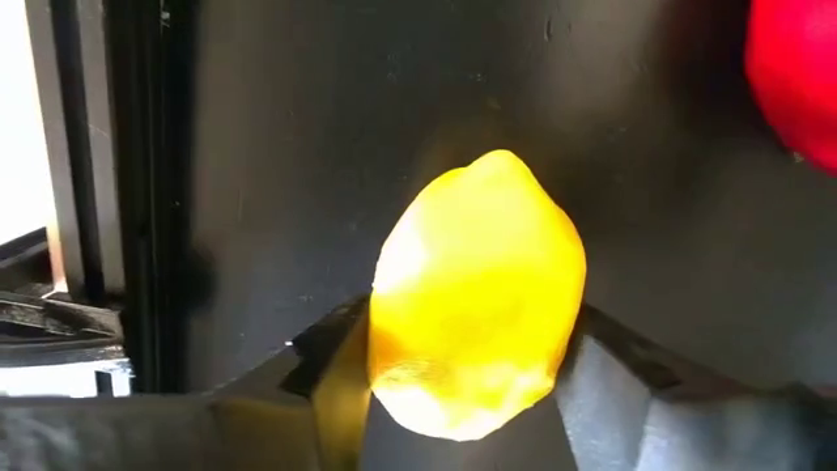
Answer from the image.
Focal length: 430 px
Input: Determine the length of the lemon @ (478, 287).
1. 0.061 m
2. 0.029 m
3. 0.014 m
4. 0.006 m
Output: 1
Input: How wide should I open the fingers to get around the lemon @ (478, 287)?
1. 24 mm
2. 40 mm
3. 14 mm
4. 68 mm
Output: 2
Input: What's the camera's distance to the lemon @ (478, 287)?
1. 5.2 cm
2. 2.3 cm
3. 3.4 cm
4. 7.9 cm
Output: 4
